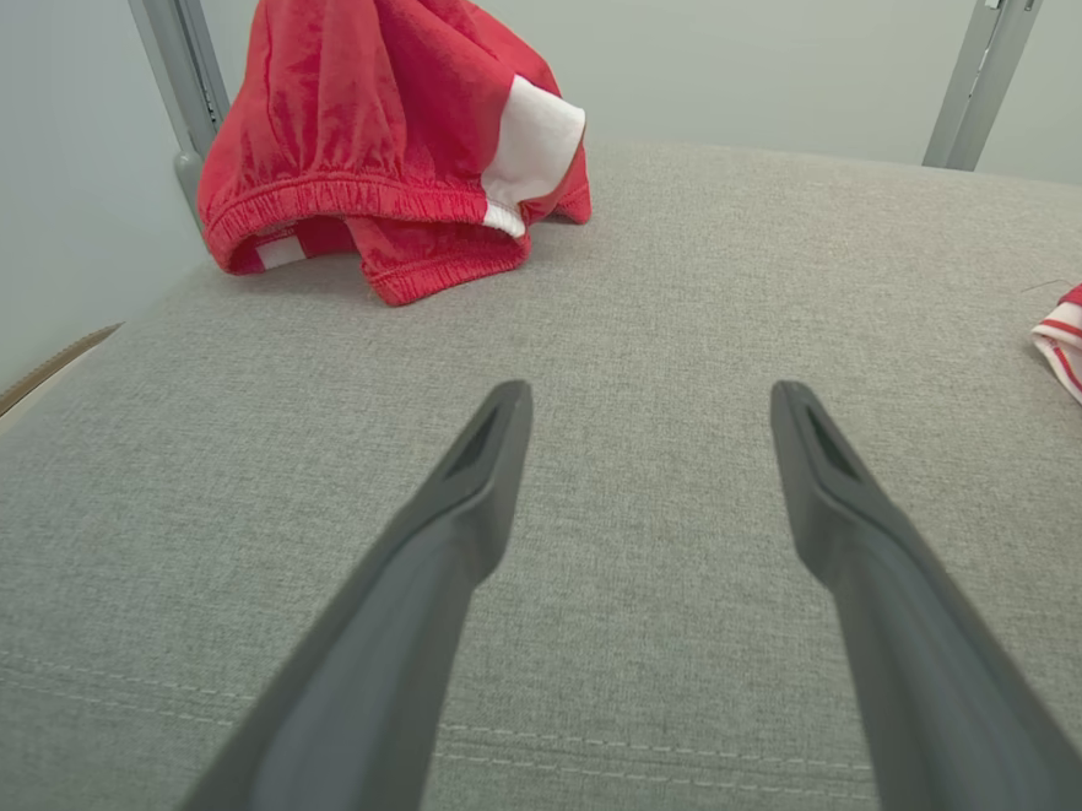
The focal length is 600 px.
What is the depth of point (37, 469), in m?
0.220
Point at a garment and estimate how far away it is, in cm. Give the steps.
Location: (394, 155)
Edge pixels: (237, 92), (583, 160)
Size in the image = √((583 - 237)² + (160 - 92)²) = 353 px
Physical size ≈ 15.3 cm
Depth = focal length · physical size / size in the image = 600 · 15.3 / 353 = 26.0 cm
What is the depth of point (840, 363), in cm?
27.1
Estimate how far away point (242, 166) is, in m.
0.263
